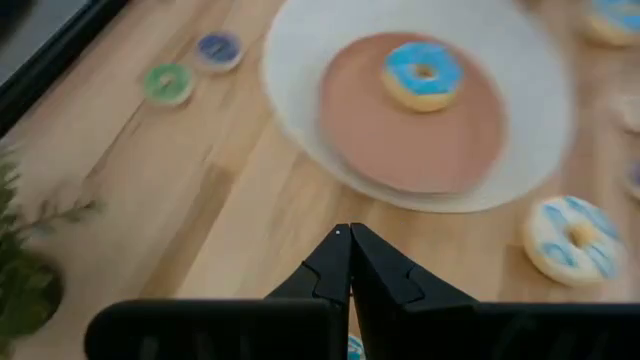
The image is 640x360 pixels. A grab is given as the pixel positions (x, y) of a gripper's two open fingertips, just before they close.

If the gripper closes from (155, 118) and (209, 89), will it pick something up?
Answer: No

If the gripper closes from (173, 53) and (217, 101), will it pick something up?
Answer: No

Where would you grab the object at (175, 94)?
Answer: [[139, 102], [202, 78]]

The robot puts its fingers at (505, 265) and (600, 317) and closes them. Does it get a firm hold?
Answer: No

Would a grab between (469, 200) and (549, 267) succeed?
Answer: No

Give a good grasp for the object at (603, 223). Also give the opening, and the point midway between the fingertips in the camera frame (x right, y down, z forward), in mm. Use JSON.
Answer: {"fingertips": [[534, 200], [587, 292]], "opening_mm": 90, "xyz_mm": [223, 57, 302]}

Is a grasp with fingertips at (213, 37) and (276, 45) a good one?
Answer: No

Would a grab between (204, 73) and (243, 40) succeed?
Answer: Yes

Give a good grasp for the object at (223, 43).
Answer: [[191, 60], [249, 49]]

